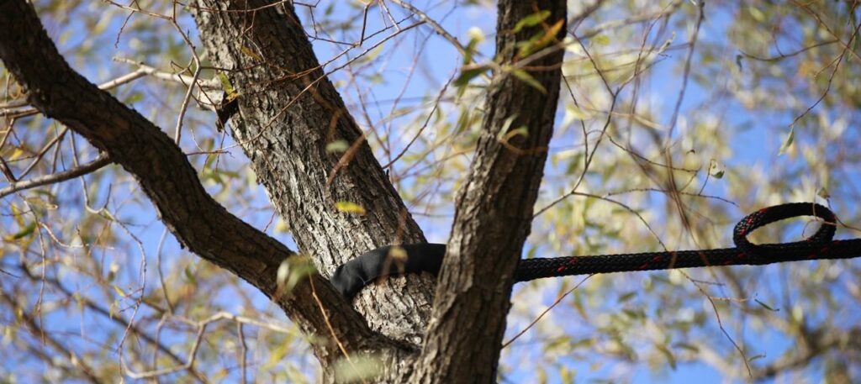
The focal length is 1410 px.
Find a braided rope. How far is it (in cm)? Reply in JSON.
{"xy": [711, 256], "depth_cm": 175.7}
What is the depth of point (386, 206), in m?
1.83
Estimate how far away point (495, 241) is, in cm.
149.7
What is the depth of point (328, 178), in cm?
181.9
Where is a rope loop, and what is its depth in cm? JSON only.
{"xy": [779, 216], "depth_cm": 176.0}
